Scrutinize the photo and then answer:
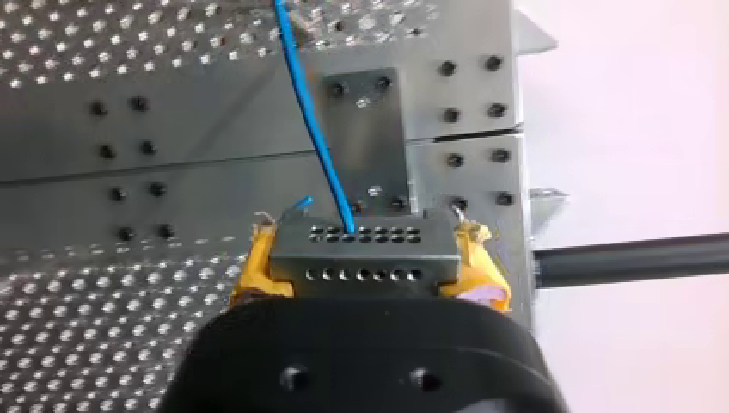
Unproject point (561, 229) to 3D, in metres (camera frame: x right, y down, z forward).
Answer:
(0.151, 0.007, 0.403)

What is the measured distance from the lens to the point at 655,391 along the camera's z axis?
0.43 meters

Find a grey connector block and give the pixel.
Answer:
(361,243)

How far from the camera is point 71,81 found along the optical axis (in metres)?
0.39

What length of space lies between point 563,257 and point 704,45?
0.584 ft

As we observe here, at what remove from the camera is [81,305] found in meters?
0.42

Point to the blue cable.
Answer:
[312,129]

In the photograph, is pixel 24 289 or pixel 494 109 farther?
pixel 24 289

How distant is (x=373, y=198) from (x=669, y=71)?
229mm

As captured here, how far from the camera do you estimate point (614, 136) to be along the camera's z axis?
38.2 centimetres

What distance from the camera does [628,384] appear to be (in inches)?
16.98

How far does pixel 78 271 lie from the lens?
1.357 ft

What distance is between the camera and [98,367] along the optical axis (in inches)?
16.90

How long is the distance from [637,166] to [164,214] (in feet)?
1.18

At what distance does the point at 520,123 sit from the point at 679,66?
0.12m

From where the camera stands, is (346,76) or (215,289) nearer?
(346,76)

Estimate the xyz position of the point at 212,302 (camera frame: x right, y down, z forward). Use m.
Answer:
(-0.122, 0.064, 0.411)

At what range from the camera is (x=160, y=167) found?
39.6 cm
